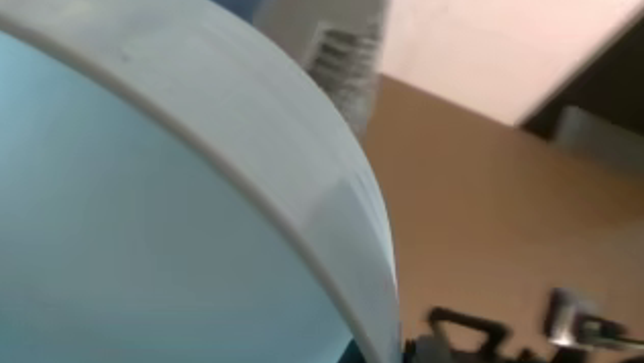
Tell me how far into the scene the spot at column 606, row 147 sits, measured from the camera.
Approximately 140.2 centimetres.
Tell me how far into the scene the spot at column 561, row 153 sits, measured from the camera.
Approximately 124.2 centimetres.
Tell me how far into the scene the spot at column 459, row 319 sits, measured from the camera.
Approximately 59.4 centimetres.
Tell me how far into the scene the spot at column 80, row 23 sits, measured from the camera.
Approximately 7.2 centimetres.
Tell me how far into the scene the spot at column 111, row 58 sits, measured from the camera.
Approximately 6.9 centimetres.
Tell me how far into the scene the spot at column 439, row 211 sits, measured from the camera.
Approximately 121.3 centimetres.
